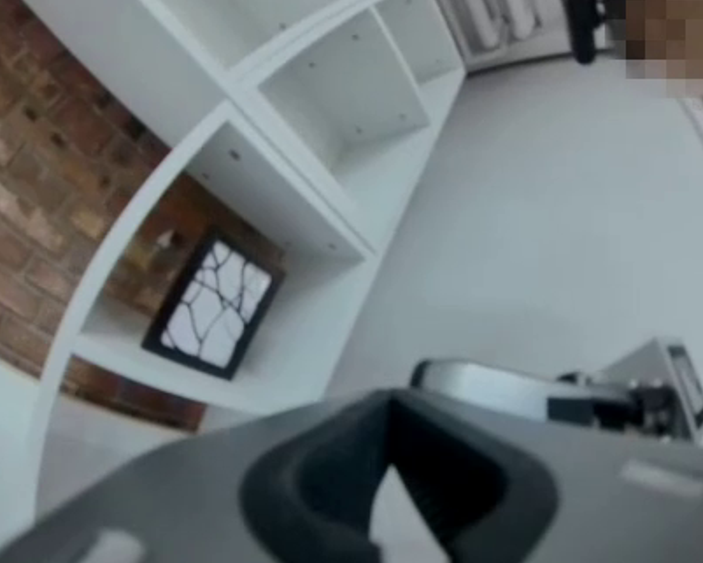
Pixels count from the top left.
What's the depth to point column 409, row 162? Roughly 45.5 cm.
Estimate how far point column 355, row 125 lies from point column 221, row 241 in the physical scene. Roughly 46.0 cm.
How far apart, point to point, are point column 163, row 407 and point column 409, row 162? Roughly 63.8 cm.
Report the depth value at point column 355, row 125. Roughly 56.9 cm.
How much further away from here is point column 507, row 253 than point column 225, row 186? Roughly 26.3 cm.
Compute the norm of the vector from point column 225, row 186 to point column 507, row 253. Roughly 66.9 cm.
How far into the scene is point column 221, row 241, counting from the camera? Roughly 28.2 cm.
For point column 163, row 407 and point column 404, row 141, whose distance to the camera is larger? Point column 404, row 141.
